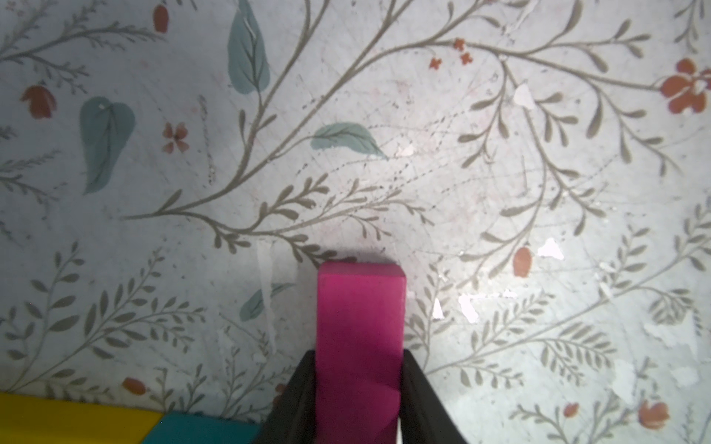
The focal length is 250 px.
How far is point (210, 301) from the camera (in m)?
0.095
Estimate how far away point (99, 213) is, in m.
0.092
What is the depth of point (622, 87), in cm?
8.7
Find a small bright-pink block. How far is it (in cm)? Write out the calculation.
Pixel: (361, 290)
Edges: (316, 352), (402, 355)
Span in the image = √((402 − 316)² + (355 − 352)²) = 86 px
Actual span ≈ 2.8 cm
Depth = focal length × actual span / span in the image = 250 × 2.8 / 86 = 8.1 cm
